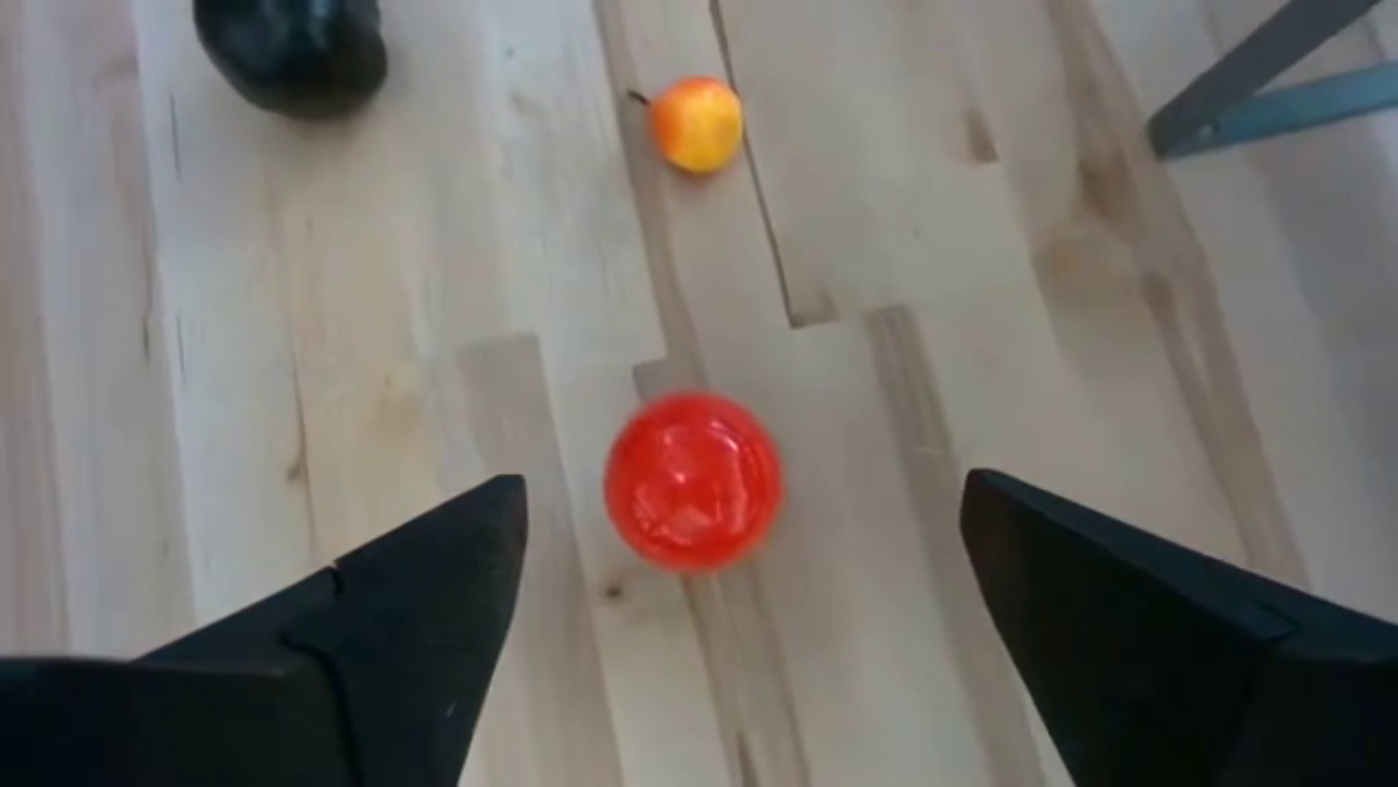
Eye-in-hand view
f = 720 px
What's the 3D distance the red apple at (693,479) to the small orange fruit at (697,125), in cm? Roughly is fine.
12 centimeters
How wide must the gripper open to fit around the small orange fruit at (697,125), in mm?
32 millimeters
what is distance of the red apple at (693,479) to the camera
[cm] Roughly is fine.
21 centimeters
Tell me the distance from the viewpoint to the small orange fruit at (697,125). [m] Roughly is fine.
0.24 meters
